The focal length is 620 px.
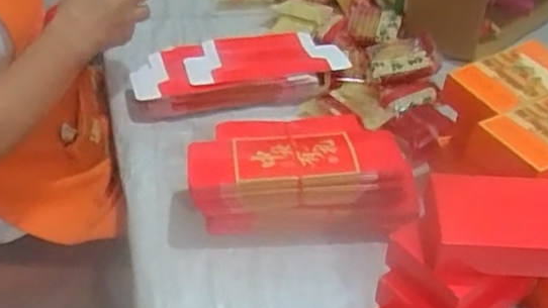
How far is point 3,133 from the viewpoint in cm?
73.5

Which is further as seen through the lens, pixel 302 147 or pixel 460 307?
pixel 302 147

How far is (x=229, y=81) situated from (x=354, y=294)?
0.444 metres

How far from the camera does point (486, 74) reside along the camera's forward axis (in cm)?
80.6

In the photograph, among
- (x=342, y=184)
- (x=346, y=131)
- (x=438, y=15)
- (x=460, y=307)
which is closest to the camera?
(x=460, y=307)

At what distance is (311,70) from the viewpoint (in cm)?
108.2

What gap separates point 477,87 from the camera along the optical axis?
0.785 metres

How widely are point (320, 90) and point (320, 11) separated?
0.263m

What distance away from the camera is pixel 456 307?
0.604 meters

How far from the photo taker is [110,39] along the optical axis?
0.804 meters

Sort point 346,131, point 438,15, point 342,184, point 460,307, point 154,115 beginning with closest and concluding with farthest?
point 460,307 → point 342,184 → point 346,131 → point 154,115 → point 438,15

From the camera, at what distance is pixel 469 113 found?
0.815m

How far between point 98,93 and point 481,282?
711mm

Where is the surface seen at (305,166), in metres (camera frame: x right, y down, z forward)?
(0.042, 0.016, 0.794)

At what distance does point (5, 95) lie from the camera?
74.3 centimetres

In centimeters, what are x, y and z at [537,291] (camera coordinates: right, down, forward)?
(29.4, 15.3, 67.0)

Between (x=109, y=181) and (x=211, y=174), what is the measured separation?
22.7 centimetres

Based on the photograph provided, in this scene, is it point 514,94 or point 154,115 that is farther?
point 154,115

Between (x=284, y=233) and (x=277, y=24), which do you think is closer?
(x=284, y=233)

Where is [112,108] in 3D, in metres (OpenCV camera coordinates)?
(-0.267, -0.075, 1.042)

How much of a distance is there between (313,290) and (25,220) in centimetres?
44.5

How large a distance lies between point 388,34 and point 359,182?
0.435 meters

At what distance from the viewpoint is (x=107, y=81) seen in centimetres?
108.1
